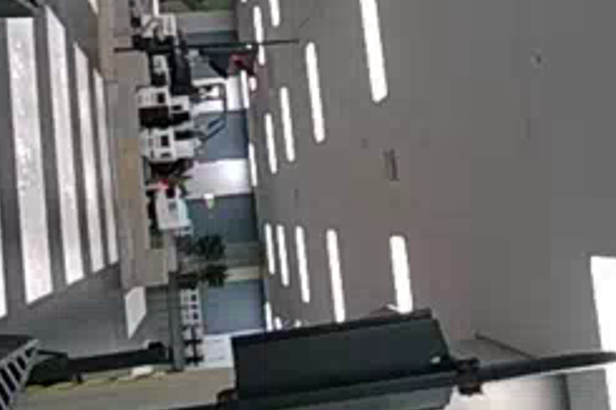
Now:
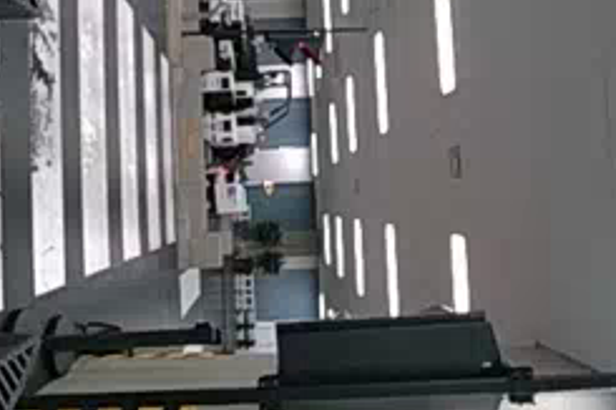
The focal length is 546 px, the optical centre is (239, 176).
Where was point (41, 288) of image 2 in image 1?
out of view
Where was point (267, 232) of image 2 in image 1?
[210, 246]
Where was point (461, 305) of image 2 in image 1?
[404, 305]
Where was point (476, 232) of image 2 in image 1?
[415, 233]
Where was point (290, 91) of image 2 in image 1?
[226, 104]
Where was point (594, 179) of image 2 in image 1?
[520, 176]
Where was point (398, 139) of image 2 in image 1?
[334, 147]
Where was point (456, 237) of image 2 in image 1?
[395, 239]
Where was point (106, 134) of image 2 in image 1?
[42, 155]
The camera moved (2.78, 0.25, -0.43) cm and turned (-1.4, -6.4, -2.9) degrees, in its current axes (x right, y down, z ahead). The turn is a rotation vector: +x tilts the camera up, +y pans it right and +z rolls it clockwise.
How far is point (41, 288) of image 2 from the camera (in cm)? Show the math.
Same point in image 1: out of view, so can't triangulate
Estimated depth ≈ 276.1 cm
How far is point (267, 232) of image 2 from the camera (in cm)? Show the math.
Same point in image 1: (210, 246)
Lens distortion: small
Corrected for the turn = (210, 246) rotated by (1.4, 6.4, 2.9) degrees = (268, 232)
Shift in x = 268 - 267 = 1 px, too small to triangulate
Estimated depth ≈ 1266.0 cm
